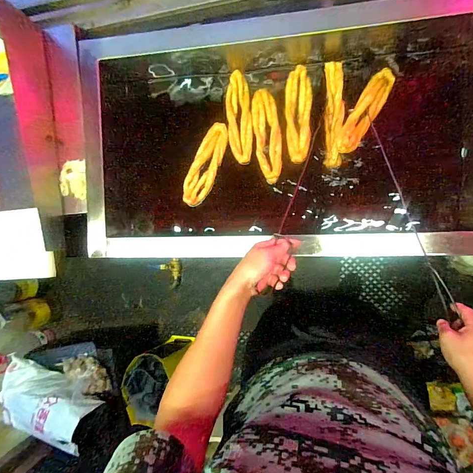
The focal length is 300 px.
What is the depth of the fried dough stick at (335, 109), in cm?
75.0
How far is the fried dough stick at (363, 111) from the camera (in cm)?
73.6
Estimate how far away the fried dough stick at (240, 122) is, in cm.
79.3
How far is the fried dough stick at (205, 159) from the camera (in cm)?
82.4
